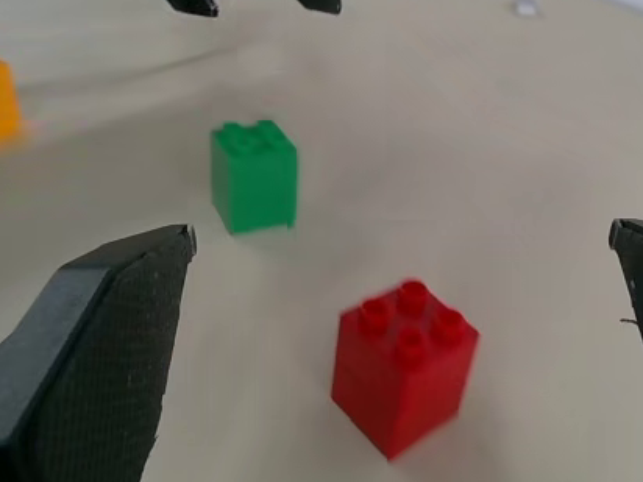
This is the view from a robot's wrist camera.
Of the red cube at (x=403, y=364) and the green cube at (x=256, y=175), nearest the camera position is the red cube.
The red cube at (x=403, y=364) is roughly 1.9 inches across.
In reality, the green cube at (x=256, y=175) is 1.6 inches wide.
